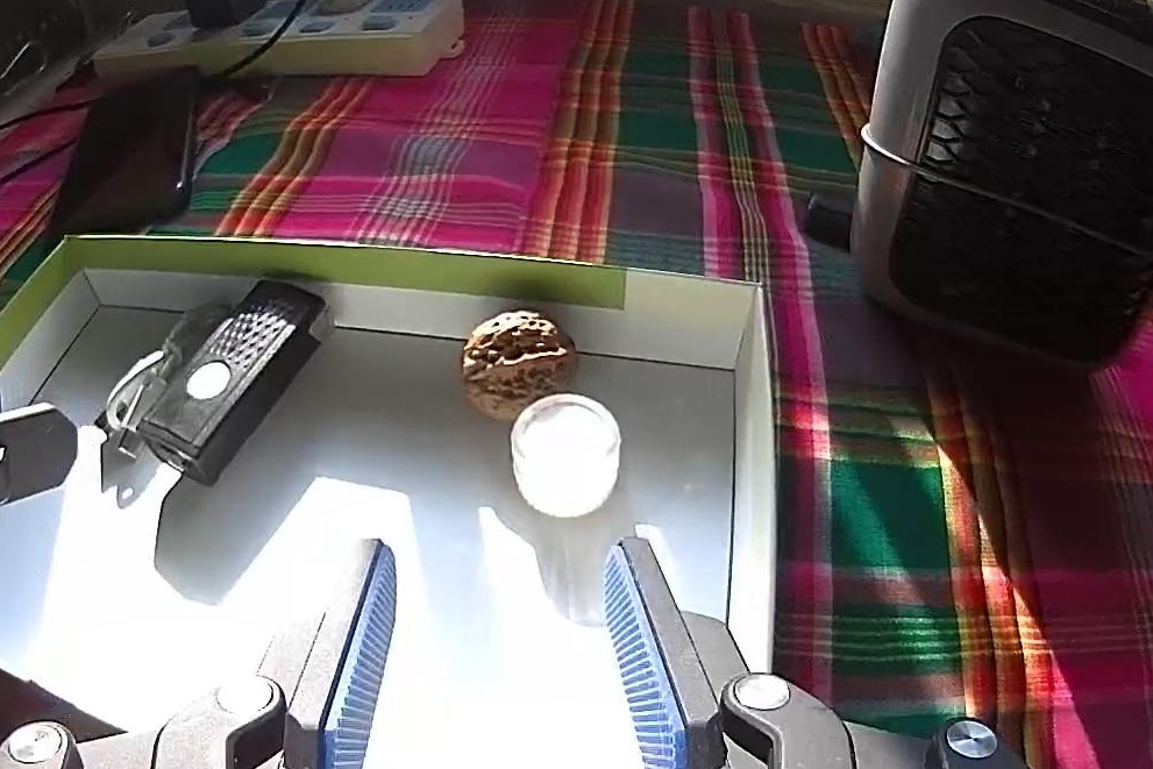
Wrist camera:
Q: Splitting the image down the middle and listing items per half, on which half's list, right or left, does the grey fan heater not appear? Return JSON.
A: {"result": "left"}
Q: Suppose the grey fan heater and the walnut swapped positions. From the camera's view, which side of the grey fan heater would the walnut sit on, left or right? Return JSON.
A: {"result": "right"}
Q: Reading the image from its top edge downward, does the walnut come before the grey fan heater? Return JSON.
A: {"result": "no"}
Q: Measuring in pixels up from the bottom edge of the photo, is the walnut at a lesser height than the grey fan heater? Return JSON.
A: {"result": "yes"}
